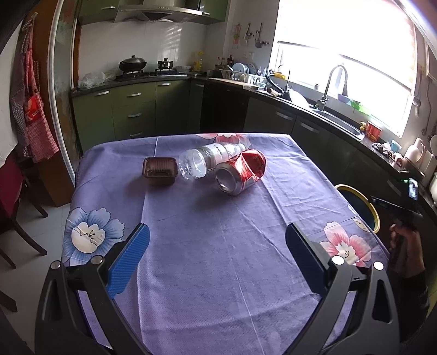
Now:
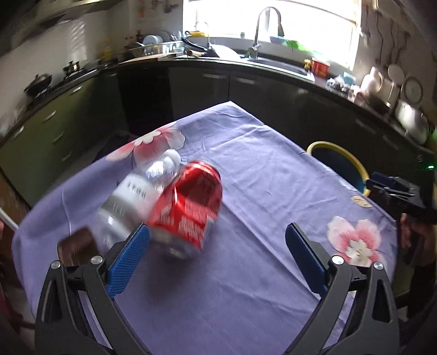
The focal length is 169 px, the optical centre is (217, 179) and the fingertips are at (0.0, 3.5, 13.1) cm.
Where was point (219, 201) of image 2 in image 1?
[260, 177]
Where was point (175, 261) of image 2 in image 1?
[221, 195]
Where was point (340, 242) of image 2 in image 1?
[333, 238]
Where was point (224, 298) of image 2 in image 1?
[242, 225]
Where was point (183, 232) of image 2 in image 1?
[239, 169]
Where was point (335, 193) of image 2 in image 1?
[340, 210]
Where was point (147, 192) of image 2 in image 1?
[223, 153]
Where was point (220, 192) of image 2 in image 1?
[263, 171]
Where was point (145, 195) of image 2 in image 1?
[222, 154]
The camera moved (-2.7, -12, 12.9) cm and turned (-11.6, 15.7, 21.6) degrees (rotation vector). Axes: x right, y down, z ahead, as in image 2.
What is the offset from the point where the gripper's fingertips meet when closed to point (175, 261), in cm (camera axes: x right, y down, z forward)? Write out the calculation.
Same point in image 1: (221, 195)
Lens distortion: too large to triangulate
Depth: about 18.4 cm
Right of the camera: about -5.1 cm
Down from the camera: about 10.1 cm
From the fingertips = (right, down, depth) - fingertips = (-5.1, 10.1, 18.4) - (0.0, 3.5, 13.1) = (-5.1, 6.6, 5.3) cm
Would closing now pinch that exact spot? no
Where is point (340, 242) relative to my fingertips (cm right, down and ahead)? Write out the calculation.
Same point in image 1: (333, 238)
Lens distortion: too large to triangulate
Depth: about 19.7 cm
Right of the camera: about 19.3 cm
Down from the camera: about 10.0 cm
From the fingertips = (right, down, depth) - fingertips = (19.3, 10.0, 19.7) - (0.0, 3.5, 13.1) = (19.3, 6.5, 6.6) cm
Would closing now pinch that exact spot? no
